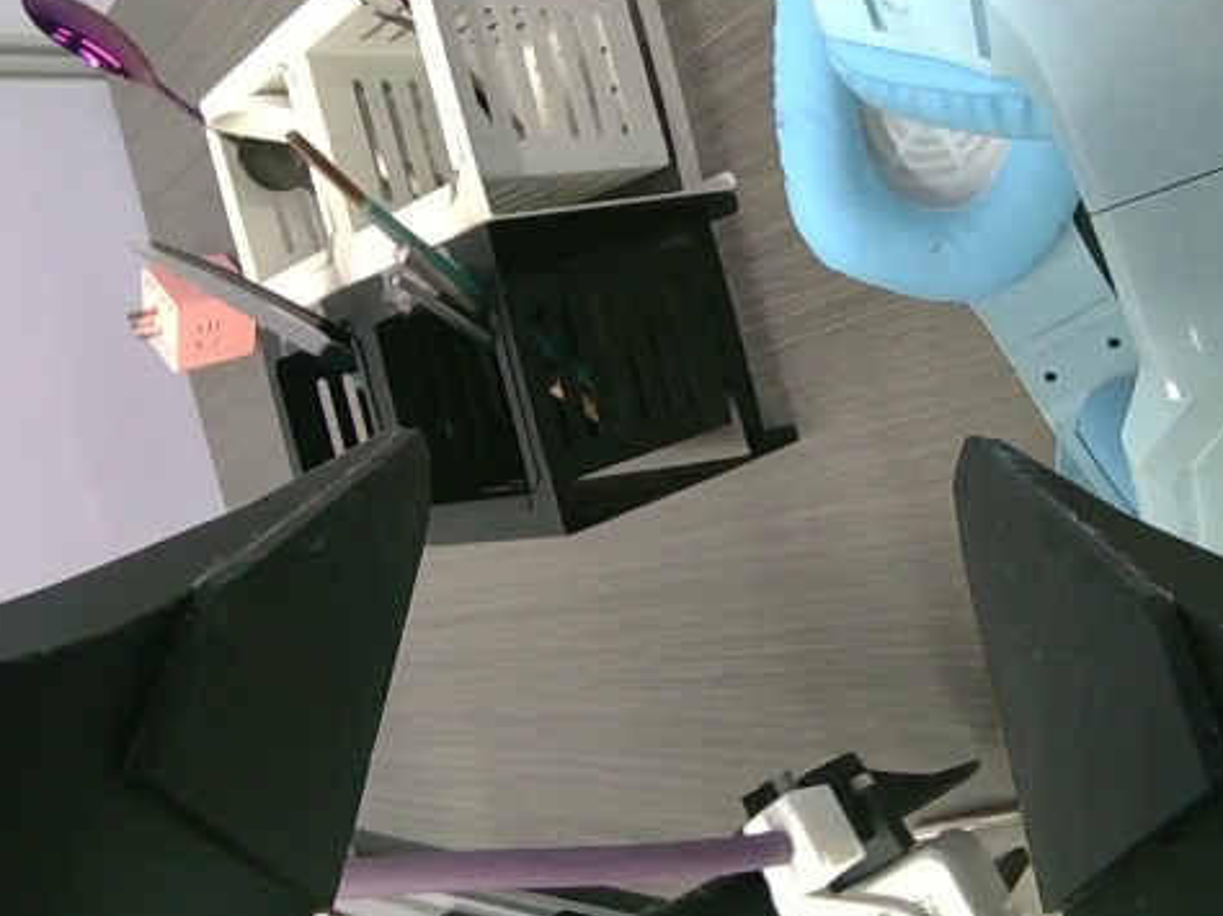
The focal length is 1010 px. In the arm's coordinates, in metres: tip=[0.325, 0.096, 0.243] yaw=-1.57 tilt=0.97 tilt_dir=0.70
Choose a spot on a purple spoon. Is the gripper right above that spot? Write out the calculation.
Purple spoon: pixel (78, 27)
Where the gripper would land: (1196, 294)
Gap right in the picture ≈ -0.392 m
Gap up in the picture ≈ 0.089 m
Picture right, in the arm's axes = (cos(yaw), sin(yaw)) = (cos(-1.57), sin(-1.57)) = (0.001, -1.000)
Picture up, in the arm's axes = (-sin(yaw), cos(yaw)) = (1.000, 0.001)
Move = gap right × picture right + gap up × picture up = -0.392 × (0.001, -1.000) + 0.089 × (1.000, 0.001) = (0.089, 0.392) m
New position = tip + move = (0.325, 0.096) + (0.089, 0.392) = (0.414, 0.488) m
Length of the move = √(0.089² + 0.392²) = 0.402 m
Lined up (within 0.02 m)? 0.402 ≥ 0.02, so no
